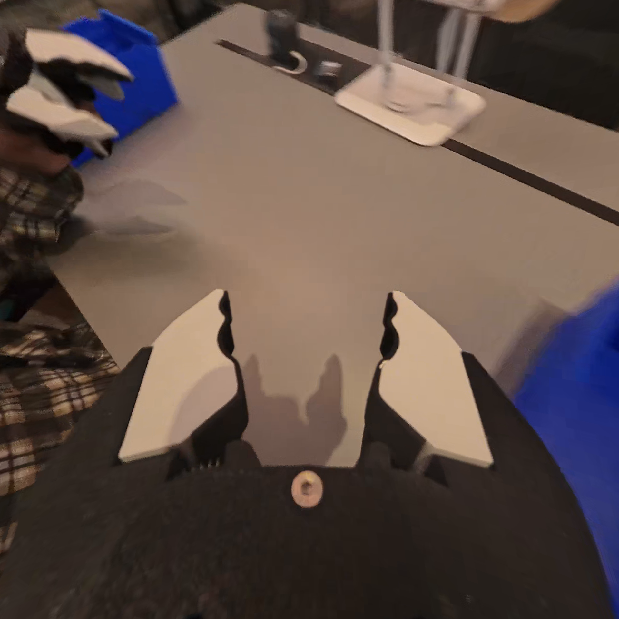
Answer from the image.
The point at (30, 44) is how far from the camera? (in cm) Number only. 23.7
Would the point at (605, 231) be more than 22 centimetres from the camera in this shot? yep
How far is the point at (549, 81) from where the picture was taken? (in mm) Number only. 895
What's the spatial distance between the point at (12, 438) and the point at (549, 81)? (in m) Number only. 1.578
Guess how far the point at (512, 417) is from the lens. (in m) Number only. 0.067
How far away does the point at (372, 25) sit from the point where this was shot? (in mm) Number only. 2044
